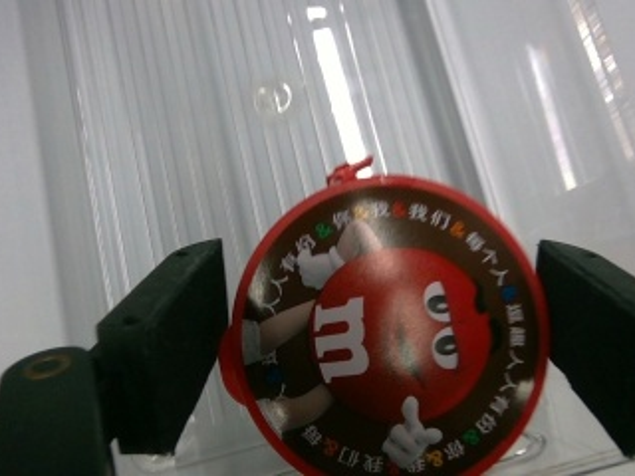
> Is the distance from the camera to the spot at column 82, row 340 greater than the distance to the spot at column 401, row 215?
yes
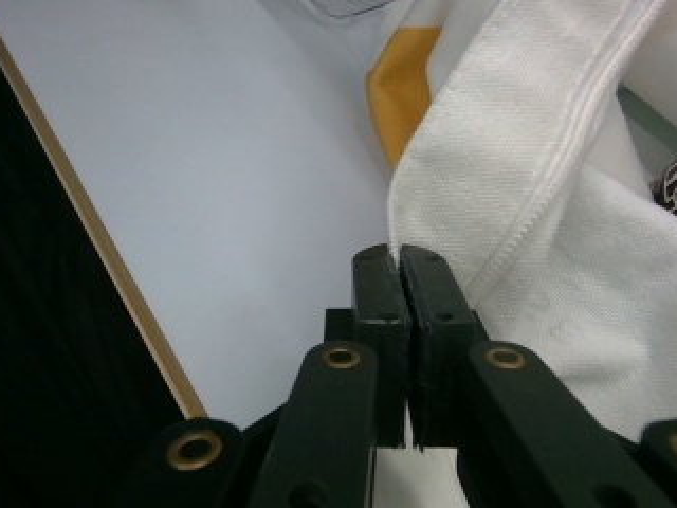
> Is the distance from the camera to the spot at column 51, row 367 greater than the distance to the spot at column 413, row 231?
yes
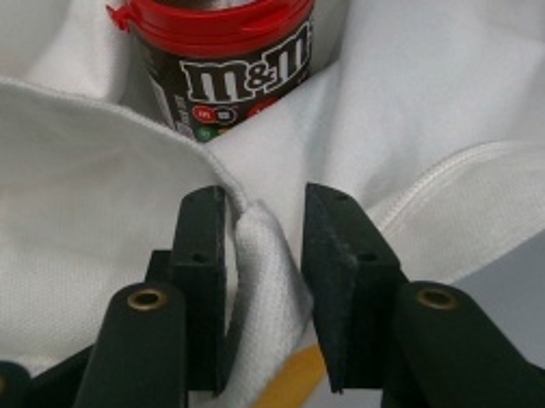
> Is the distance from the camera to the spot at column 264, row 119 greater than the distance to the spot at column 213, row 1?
yes
